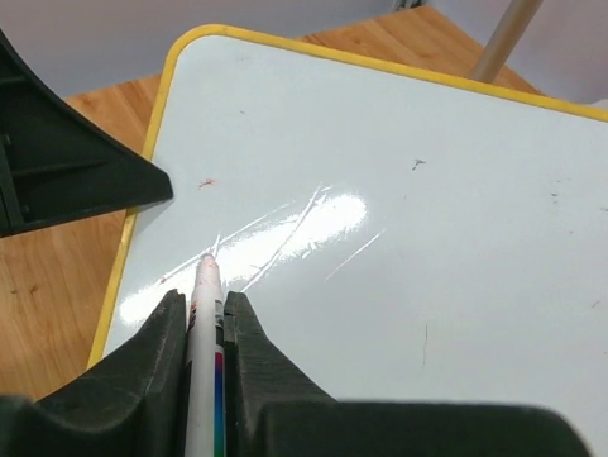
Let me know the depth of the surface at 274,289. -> 25.2 cm
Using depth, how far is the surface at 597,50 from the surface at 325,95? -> 51.2 cm
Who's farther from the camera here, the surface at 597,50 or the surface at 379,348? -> the surface at 597,50
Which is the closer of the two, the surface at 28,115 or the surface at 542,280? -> the surface at 28,115
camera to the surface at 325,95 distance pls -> 28.0 cm
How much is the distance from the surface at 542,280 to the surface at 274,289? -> 12.7 cm
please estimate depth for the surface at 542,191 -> 28.3 cm
